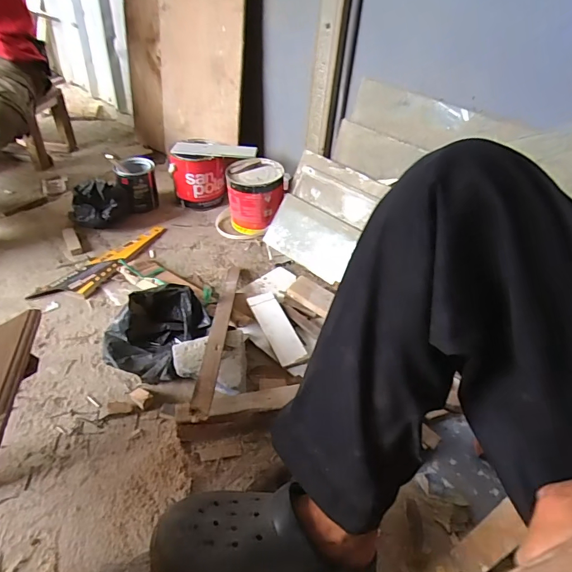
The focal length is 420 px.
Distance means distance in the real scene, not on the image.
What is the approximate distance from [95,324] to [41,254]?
281mm

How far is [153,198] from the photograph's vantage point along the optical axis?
1.160 metres

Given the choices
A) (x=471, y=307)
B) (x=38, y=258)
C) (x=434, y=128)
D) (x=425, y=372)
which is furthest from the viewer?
(x=38, y=258)

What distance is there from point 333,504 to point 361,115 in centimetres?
80.1

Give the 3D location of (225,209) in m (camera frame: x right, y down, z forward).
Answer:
(-0.173, -0.220, 1.194)

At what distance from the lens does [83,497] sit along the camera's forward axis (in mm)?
620

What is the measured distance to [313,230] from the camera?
997 mm

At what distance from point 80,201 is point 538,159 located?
101.5 centimetres

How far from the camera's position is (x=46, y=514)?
0.600 m

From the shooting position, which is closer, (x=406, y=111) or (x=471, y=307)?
(x=471, y=307)

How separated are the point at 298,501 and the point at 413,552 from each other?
21.4cm

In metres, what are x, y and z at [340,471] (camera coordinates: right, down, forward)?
(0.058, 0.197, 0.448)

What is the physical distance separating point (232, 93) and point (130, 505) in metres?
0.970

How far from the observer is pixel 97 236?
1.086 metres

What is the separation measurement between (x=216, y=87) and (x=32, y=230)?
2.046 ft

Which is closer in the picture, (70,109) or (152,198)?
(152,198)

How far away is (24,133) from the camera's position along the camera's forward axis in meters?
1.097

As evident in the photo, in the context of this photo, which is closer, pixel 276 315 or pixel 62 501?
pixel 62 501

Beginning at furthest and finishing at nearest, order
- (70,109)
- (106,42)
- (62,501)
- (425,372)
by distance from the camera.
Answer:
(70,109) → (106,42) → (62,501) → (425,372)

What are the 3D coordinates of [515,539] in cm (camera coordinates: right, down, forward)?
(25.7, 28.3, 46.6)

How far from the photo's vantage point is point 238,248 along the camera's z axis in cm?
107.1

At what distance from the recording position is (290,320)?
88.2 centimetres

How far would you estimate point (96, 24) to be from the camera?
1.531m
